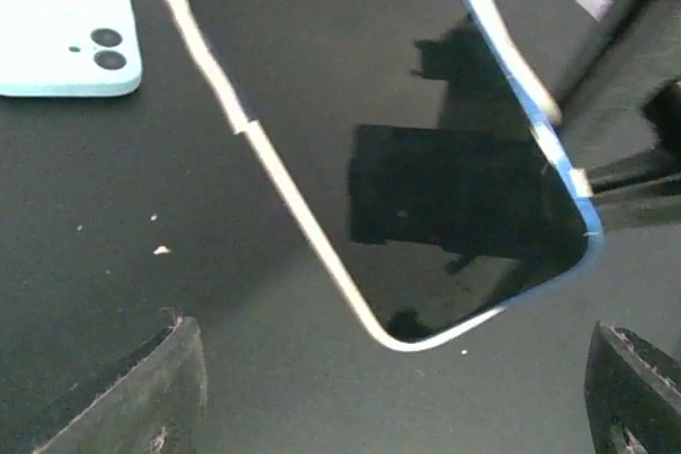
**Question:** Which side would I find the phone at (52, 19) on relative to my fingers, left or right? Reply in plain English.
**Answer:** For the phone at (52, 19), it's left.

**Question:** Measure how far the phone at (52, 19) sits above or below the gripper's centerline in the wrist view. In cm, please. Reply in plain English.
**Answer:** Jog 0.9 cm up.

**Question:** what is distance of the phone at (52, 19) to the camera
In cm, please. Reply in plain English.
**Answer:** It's roughly 30.2 cm from the lens.

